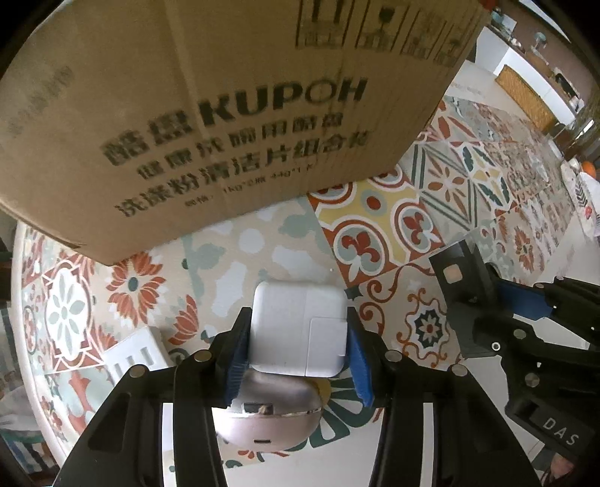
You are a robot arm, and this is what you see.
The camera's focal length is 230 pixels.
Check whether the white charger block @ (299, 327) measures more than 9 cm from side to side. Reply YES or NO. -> NO.
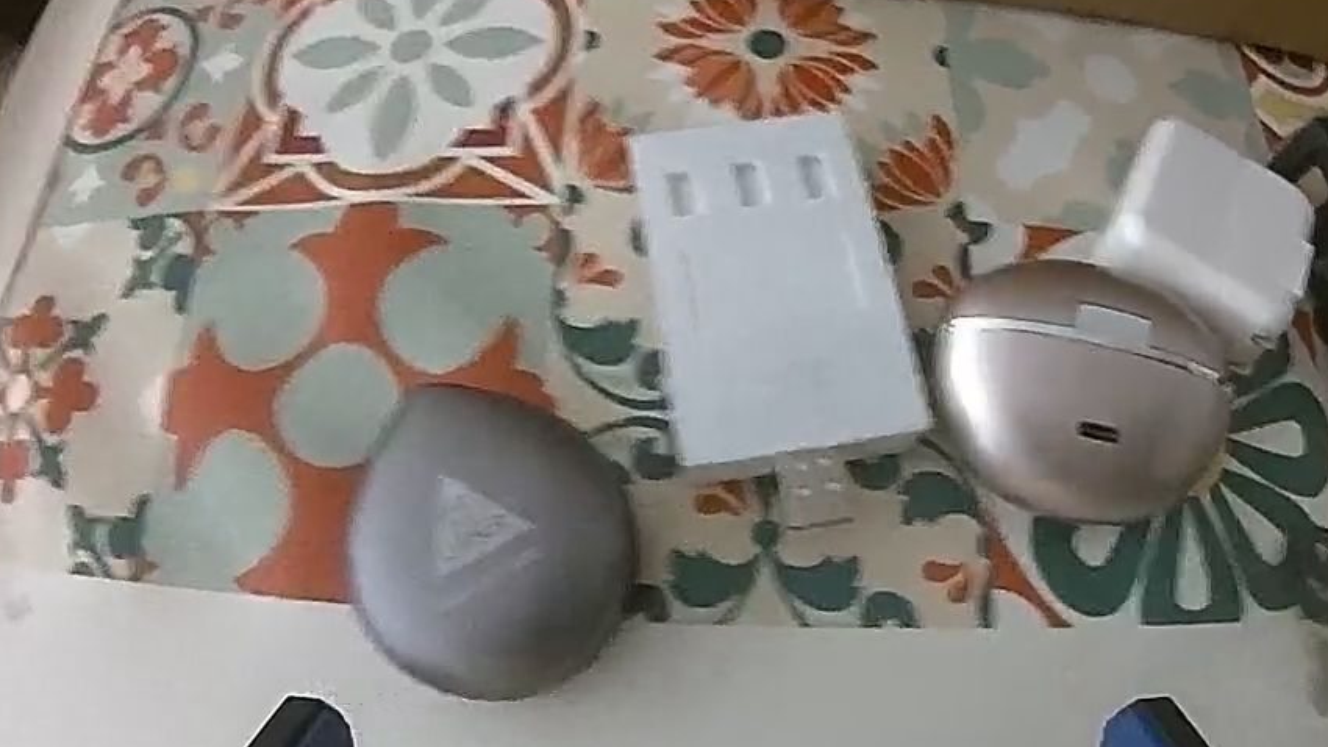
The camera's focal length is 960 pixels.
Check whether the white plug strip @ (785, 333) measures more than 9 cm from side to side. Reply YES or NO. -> NO.
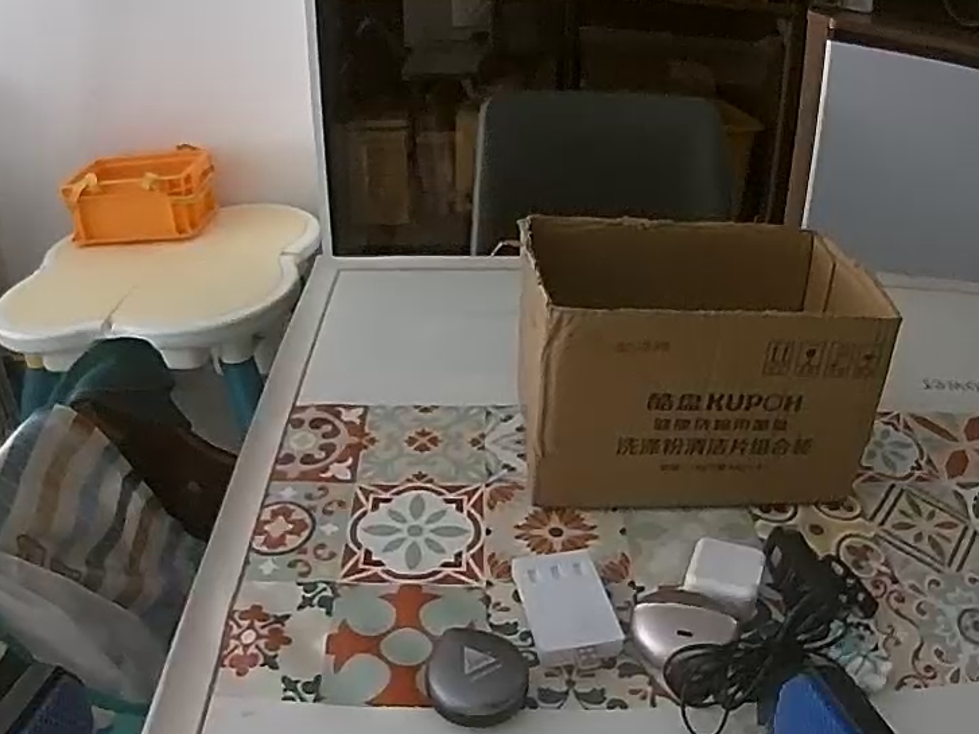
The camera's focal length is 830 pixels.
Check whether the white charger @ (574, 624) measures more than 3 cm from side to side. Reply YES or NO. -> YES.
